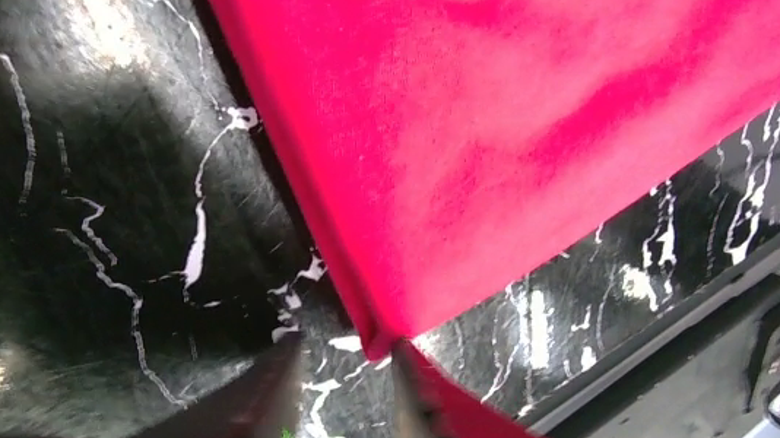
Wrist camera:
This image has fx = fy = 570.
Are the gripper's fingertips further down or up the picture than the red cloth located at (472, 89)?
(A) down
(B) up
A
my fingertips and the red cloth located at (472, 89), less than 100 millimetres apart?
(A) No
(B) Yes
B
